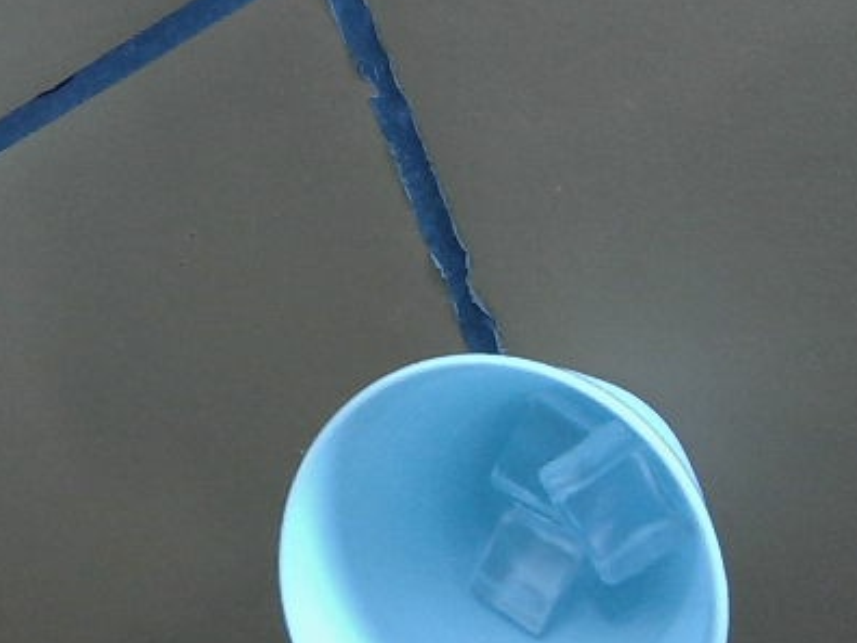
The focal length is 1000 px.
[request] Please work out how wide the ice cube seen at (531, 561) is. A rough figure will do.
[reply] Around 0.02 m across.
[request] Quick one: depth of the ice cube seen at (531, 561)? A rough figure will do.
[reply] About 0.24 m from the camera.
